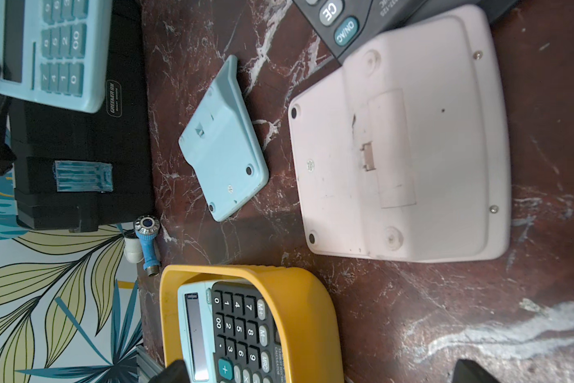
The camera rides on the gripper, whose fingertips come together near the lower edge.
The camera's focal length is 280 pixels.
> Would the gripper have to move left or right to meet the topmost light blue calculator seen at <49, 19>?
left
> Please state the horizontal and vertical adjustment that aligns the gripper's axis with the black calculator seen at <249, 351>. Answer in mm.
left: 68 millimeters, down: 132 millimeters
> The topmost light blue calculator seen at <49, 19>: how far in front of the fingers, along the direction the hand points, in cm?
16 centimeters
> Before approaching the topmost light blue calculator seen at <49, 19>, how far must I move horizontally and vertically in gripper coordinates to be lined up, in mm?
left: 189 millimeters, up: 116 millimeters
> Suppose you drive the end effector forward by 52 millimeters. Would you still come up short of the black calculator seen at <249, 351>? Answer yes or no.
yes
